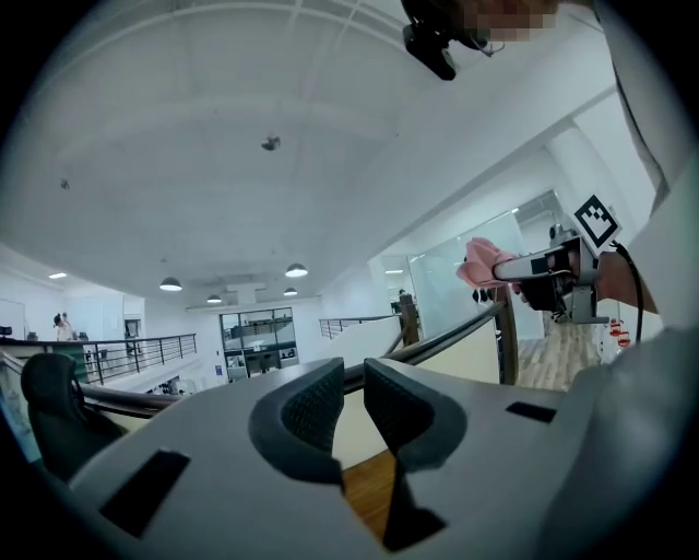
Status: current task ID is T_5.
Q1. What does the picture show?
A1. A fisheye view past two dark gripper jaws shows a white indoor space with railings and hanging lamps, and a person at the right with a device holding a pink cloth.

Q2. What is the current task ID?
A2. T_5

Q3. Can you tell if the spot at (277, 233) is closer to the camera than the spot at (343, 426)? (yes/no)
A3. No

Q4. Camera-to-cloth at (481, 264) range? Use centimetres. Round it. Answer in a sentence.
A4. The range from the camera to the cloth at (481, 264) is 20 centimeters.

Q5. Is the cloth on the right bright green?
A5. No, the cloth on the right is pink.

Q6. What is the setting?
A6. It is a bright, white-walled indoor space on an upper level with railings.

